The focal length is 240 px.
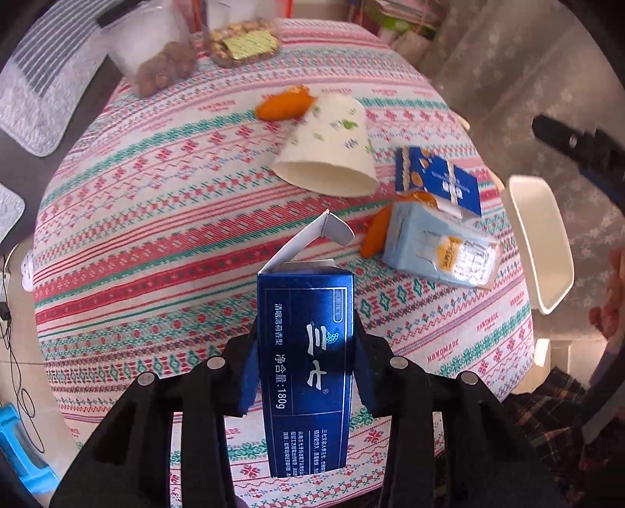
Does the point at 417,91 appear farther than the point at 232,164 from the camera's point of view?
Yes

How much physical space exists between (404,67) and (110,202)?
45.7 centimetres

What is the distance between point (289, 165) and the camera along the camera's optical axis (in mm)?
209

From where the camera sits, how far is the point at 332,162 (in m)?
0.166

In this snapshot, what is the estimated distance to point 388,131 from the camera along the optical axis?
9.41 inches

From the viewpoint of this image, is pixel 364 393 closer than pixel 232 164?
Yes

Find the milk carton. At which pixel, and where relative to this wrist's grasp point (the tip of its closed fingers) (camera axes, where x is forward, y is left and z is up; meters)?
(438, 250), offset (0.041, -0.104, 0.041)

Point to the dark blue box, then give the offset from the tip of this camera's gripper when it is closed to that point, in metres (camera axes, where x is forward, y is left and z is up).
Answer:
(307, 352), offset (-0.037, 0.000, -0.004)

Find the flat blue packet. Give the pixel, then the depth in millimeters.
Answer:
[438, 180], 211 millimeters

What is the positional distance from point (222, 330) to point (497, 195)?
36.4cm

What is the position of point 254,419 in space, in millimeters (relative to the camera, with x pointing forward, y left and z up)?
(159, 43, -129)

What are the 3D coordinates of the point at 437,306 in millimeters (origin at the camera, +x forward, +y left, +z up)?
(200, -123, -46)

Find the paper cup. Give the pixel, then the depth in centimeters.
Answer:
(328, 152), 16.7 centimeters

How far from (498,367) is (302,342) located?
267 mm

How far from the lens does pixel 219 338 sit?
17.1 centimetres

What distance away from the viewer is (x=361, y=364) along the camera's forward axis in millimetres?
87

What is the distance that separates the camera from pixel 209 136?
208mm

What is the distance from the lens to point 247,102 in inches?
8.76

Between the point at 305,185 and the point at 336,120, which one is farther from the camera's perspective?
the point at 305,185

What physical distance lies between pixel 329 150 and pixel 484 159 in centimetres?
70.1

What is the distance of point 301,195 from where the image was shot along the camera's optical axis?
20.7cm

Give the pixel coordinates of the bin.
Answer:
(541,242)

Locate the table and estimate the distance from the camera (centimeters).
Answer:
(156, 242), 17.9 centimeters
